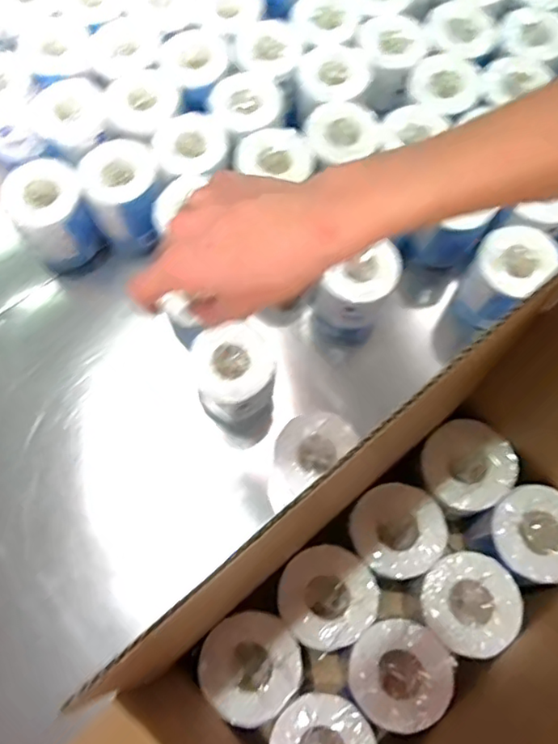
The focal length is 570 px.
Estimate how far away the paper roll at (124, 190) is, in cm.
77.2
